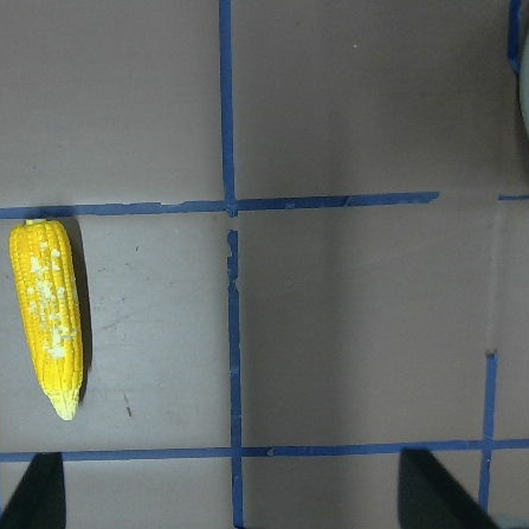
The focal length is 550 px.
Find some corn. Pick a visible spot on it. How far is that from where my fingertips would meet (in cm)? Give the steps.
Where the fingertips would meet: pixel (226, 464), depth ≈ 16.0 cm
Corn: pixel (40, 246), depth ≈ 45.0 cm
Ahead = object depth − fingertip depth = 45.0 − 16.0 = 29.0 cm
Right of the fingertips ≈ -13.0 cm
Down from the fingertips ≈ -7.4 cm
Distance = √(ahead² + right² + down²) = √(29.0² + (-13.0)² + (-7.4)²) = 32.6 cm
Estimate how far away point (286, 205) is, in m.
0.49
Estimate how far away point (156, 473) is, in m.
0.53
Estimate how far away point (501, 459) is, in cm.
52.4
